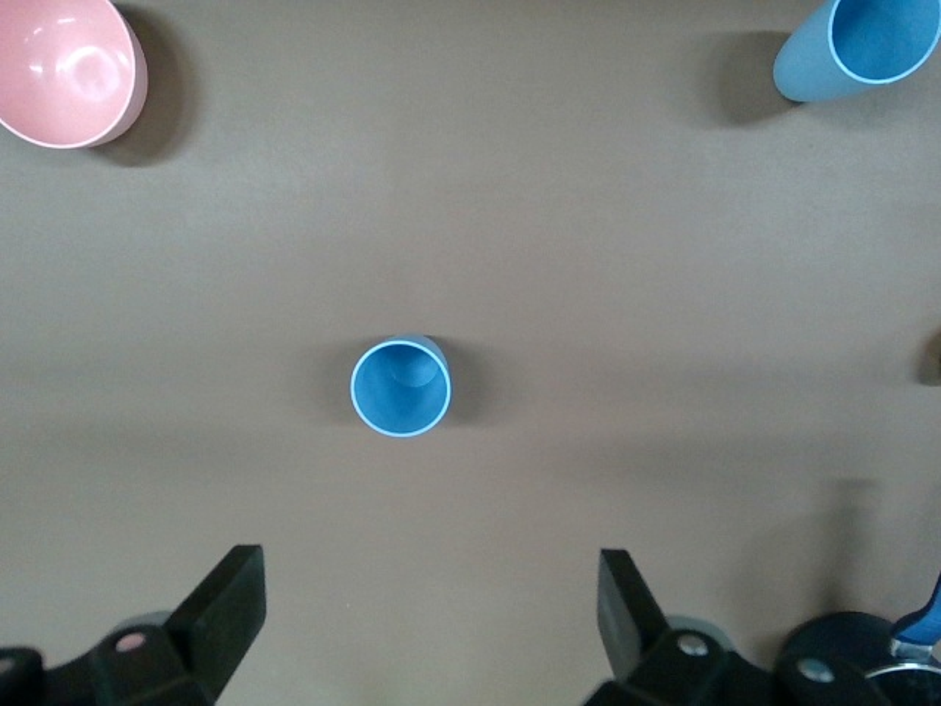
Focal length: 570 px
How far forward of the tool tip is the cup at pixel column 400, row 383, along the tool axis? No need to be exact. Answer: 38 centimeters.
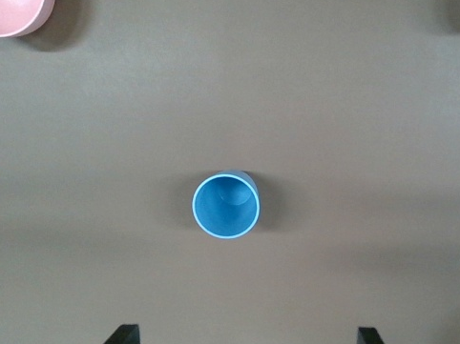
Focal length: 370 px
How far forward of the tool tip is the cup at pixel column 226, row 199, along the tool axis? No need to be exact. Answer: 37 centimeters.
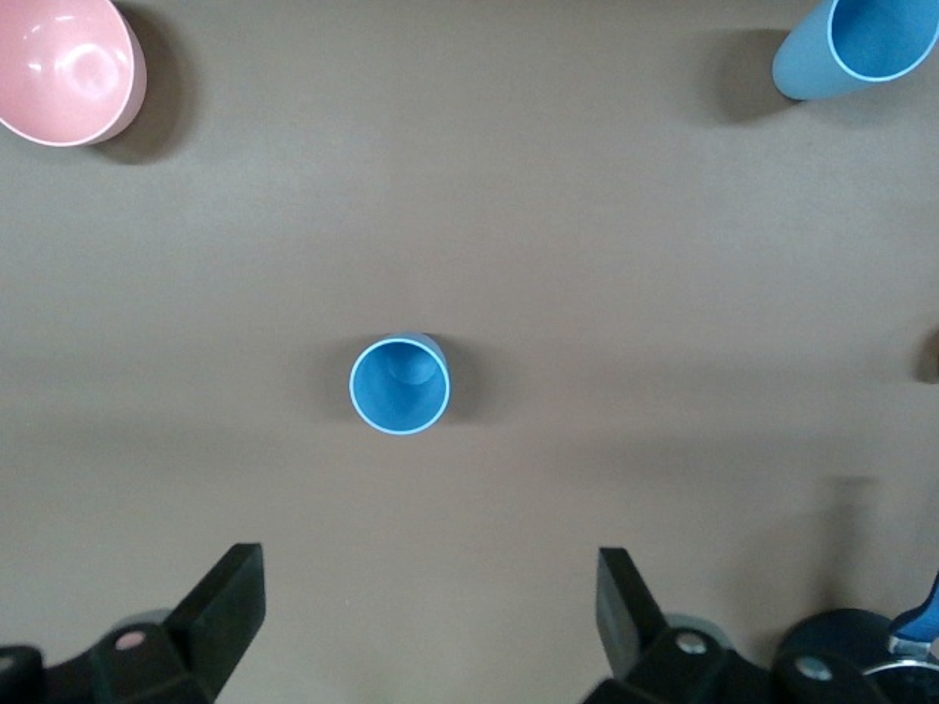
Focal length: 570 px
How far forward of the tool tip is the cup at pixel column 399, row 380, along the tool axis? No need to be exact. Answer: 38 centimeters.
